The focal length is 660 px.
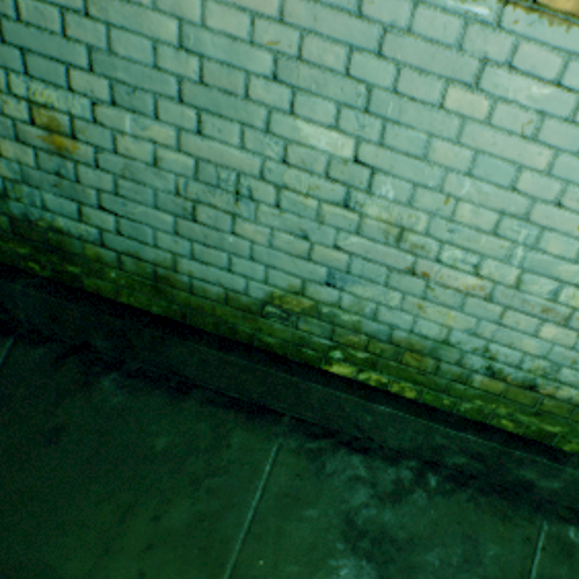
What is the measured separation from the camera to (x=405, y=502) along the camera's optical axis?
110 inches

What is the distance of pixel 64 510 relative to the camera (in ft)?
9.26

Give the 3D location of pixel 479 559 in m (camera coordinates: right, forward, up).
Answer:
(0.83, 2.68, -1.18)

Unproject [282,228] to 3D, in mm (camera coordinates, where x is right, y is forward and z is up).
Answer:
(-9, 2564, 221)

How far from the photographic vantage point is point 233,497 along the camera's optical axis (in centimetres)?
284

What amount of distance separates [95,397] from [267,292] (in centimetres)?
92

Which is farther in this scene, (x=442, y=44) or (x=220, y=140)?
(x=220, y=140)

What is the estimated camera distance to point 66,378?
3070 millimetres

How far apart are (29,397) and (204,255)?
3.35ft

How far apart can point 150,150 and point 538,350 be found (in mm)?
1648

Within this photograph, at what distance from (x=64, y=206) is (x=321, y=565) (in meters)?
1.80

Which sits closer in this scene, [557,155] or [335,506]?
[557,155]

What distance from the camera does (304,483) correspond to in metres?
2.84

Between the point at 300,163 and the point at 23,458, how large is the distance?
172 centimetres

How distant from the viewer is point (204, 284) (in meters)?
2.86

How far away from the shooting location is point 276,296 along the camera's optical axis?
277 cm

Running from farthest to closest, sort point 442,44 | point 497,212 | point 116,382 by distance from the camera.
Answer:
point 116,382 > point 497,212 > point 442,44

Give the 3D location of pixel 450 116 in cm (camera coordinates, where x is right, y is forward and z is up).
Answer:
(52, 208, 54)

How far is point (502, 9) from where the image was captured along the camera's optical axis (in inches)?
72.9

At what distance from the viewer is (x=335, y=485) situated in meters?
2.83

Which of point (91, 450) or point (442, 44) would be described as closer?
point (442, 44)

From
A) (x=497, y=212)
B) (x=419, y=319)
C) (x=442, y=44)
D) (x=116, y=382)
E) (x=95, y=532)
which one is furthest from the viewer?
(x=116, y=382)

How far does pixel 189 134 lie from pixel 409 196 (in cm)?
80
